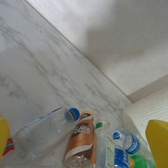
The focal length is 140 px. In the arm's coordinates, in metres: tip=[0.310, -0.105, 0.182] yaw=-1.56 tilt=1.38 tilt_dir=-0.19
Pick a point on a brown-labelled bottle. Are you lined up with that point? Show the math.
Brown-labelled bottle: at (78, 145)
Where the gripper would land if lowered vertically: (3, 157)
Gap right in the picture: about 0.130 m
Gap up in the picture: about 0.052 m
Picture right, in the arm's axes = (cos(yaw), sin(yaw)) = (cos(-1.56), sin(-1.56)) = (0.011, -1.000)
Picture up, in the arm's axes = (-sin(yaw), cos(yaw)) = (1.000, 0.011)
Move = gap right * picture right + gap up * picture up = 0.130 * (0.011, -1.000) + 0.052 * (1.000, 0.011) = (0.053, -0.129) m
Goal = tip + move = (0.310, -0.105) + (0.053, -0.129) = (0.363, -0.234) m
Length of the move = sqrt(0.053^2 + (-0.129)^2) = 0.139 m
Lined up (within 0.02 m)? 0.139 >= 0.02, so no
